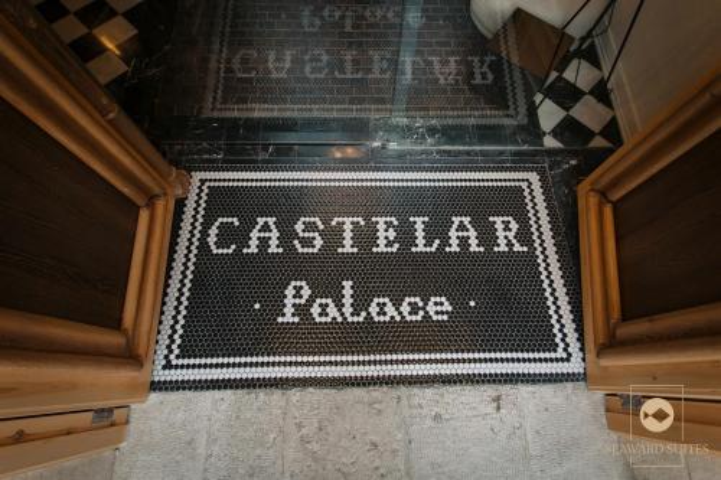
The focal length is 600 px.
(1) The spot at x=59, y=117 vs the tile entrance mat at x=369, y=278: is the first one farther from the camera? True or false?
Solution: False
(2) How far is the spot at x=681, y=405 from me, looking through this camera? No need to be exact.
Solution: About 147 centimetres
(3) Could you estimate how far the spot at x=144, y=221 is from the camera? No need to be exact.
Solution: About 177 centimetres
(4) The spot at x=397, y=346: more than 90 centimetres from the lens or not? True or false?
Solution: True
